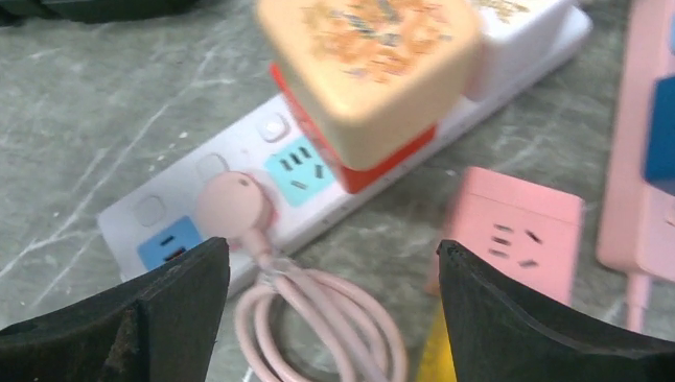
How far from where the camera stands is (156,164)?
0.296 meters

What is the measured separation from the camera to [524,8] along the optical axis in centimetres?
19.5

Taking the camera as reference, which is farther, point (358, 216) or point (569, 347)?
point (358, 216)

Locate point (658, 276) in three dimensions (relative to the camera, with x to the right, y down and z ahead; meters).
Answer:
(0.171, 0.045, 0.235)

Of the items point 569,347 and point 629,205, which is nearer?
point 569,347

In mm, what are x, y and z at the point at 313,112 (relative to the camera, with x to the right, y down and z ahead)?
(-8, -26, 152)

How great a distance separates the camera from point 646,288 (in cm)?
24.0

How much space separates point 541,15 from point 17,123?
32.6 centimetres

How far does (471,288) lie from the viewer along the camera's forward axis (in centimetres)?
10.8

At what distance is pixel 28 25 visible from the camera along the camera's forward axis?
321mm

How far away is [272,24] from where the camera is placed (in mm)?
139

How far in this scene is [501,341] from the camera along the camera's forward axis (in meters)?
0.087

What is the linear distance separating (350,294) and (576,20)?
201mm

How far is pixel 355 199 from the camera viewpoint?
0.831 feet

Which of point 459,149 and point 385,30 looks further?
point 459,149

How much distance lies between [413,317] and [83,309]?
20.9 centimetres

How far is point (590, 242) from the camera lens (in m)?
0.270

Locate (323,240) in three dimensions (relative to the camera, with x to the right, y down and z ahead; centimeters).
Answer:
(-0.9, 3.1, 28.0)

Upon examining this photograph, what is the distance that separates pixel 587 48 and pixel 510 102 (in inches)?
2.54

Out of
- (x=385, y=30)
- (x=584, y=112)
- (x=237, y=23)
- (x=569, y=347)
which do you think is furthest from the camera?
(x=237, y=23)

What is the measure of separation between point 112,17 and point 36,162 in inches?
4.30

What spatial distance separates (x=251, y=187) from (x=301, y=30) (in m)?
0.113

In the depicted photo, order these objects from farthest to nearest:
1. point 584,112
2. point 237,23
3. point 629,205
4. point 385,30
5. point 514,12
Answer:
point 237,23 → point 584,112 → point 629,205 → point 514,12 → point 385,30
